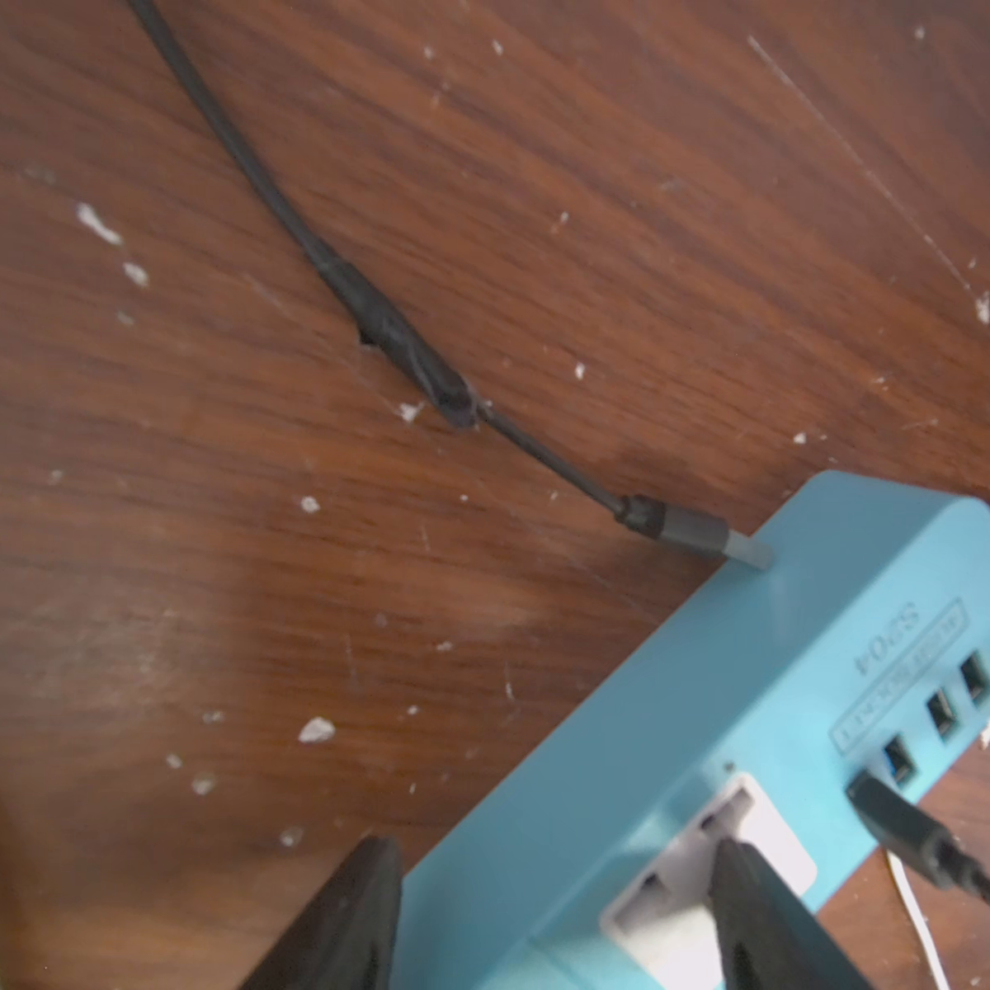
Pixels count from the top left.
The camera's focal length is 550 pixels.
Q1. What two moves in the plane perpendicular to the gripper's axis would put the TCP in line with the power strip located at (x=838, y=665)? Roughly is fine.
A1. 0.05 meters right / 0.02 meters up.

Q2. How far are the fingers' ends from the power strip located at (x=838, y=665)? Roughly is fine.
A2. 0.06 meters.

